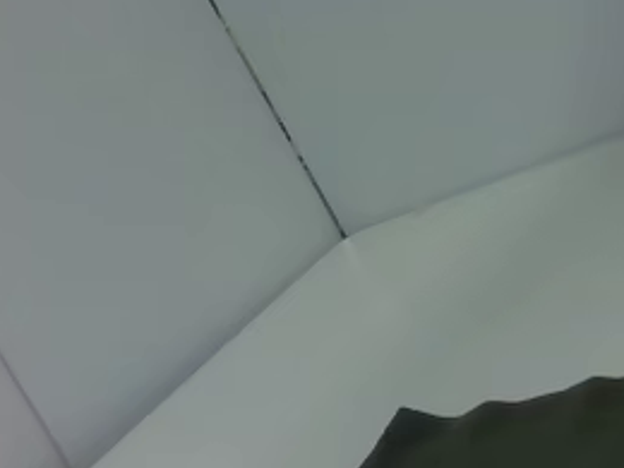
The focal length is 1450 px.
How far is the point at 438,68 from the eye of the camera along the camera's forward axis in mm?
1280

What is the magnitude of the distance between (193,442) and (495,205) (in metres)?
0.346

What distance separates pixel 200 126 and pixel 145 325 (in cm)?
20.4

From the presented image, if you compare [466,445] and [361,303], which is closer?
[466,445]

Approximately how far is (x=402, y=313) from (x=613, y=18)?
30.1 centimetres

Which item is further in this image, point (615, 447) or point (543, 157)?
point (543, 157)

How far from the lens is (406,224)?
1356 millimetres

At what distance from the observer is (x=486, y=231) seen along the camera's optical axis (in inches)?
46.10

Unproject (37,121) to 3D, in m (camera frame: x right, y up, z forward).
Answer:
(-0.234, 0.096, 1.230)

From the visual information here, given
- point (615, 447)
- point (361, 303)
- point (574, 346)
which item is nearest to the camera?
point (615, 447)

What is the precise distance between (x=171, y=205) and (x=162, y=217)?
0.016m

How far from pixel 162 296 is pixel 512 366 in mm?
496

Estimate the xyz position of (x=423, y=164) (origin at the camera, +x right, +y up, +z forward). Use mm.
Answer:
(104, 65, 1350)

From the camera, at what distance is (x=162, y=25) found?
1341 mm

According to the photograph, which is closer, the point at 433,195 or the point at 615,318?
the point at 615,318

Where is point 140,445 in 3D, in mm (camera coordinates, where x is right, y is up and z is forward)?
(-135, -165, 1145)

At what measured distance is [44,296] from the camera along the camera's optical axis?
119.9 centimetres

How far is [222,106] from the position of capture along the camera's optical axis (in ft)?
4.498

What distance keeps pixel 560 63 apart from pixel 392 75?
6.63 inches

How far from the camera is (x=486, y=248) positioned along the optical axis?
1125 mm

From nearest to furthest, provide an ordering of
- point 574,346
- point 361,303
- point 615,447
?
point 615,447 → point 574,346 → point 361,303

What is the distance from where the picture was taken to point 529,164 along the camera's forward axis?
4.206ft

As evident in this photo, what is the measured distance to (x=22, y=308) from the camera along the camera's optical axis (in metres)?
1.183
